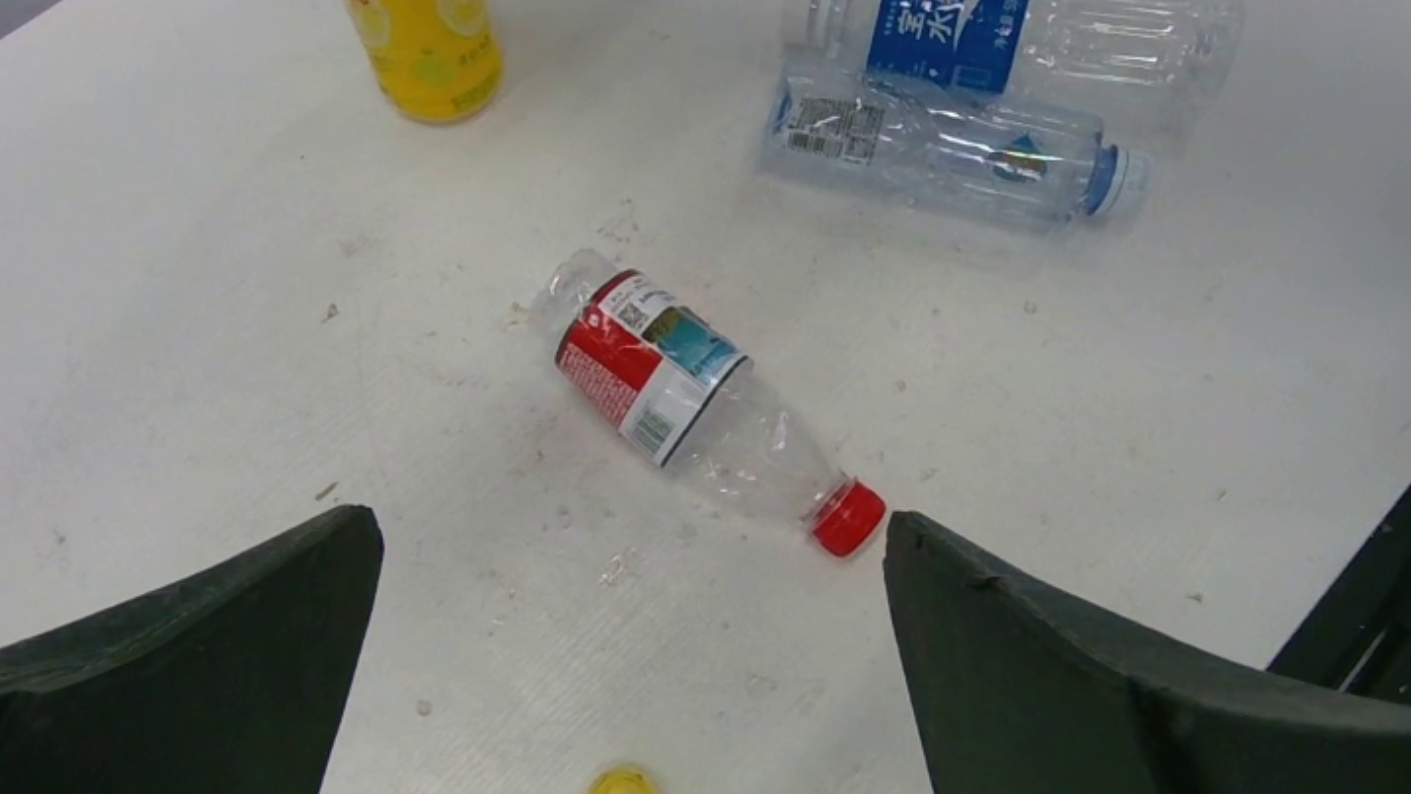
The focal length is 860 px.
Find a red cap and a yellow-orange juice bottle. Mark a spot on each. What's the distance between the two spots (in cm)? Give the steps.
Red cap: pixel (851, 516), depth ≈ 36.0 cm
Yellow-orange juice bottle: pixel (456, 52), depth ≈ 42.3 cm
Offset in the image plane ≈ 28.8 cm
Depth offset = 42.3 − 36.0 = 6.3 cm
Straight-line distance = √(offset in the image plane² + depth offset²) = √(28.8² + 6.3²) = 29.5 cm
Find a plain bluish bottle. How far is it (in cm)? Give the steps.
Position in the image: (1009, 160)
Edges: (775, 107), (1144, 191)
Apparent span = √((1144 − 775)² + (191 − 107)²) = 378 px
Physical span ≈ 17.6 cm
Depth = focal length × physical span / apparent span = 860 × 17.6 / 378 = 40.0 cm
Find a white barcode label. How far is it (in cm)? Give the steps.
Position in the image: (833, 127)
Edges: (789, 119), (878, 137)
Apparent span = √((878 − 789)² + (137 − 119)²) = 91 px
Physical span ≈ 4.2 cm
Depth = focal length × physical span / apparent span = 860 × 4.2 / 91 = 39.7 cm
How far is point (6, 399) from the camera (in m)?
0.416
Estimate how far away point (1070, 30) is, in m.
0.408
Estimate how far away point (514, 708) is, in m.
0.363
